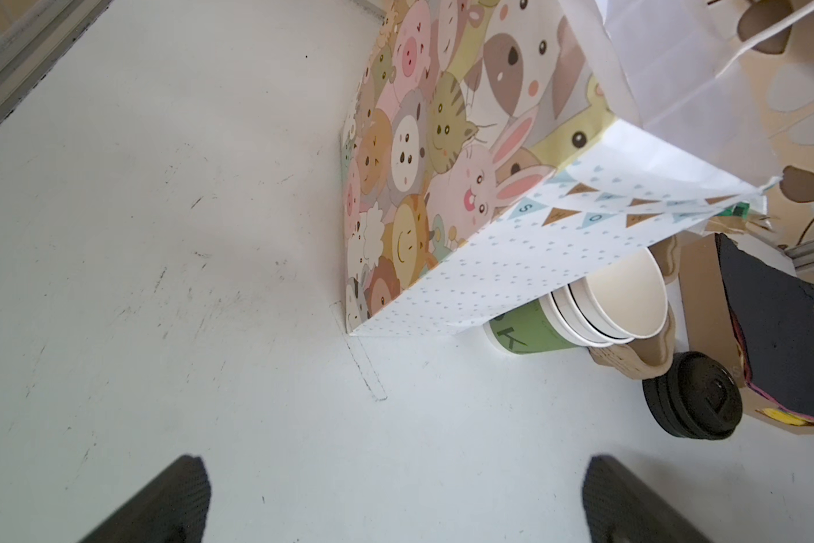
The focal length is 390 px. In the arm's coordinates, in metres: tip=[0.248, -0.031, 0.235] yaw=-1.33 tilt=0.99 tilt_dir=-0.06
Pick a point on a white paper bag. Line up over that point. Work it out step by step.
White paper bag: at (445, 152)
Where the gripper would land: (267, 472)
Gap right in the picture ≈ 0.046 m
Gap up in the picture ≈ 0.143 m
Picture right, in the arm's axes = (cos(yaw), sin(yaw)) = (cos(-1.33), sin(-1.33)) = (0.238, -0.971)
Picture up, in the arm's axes = (-sin(yaw), cos(yaw)) = (0.971, 0.238)
Move = gap right × picture right + gap up × picture up = 0.046 × (0.238, -0.971) + 0.143 × (0.971, 0.238) = (0.150, -0.011) m
New position = tip + move = (0.248, -0.031) + (0.150, -0.011) = (0.398, -0.042) m
Length of the move = √(0.150² + (-0.011)²) = 0.150 m
Lined up to begin with (within 0.02 m)? 0.150 ≥ 0.02, so no
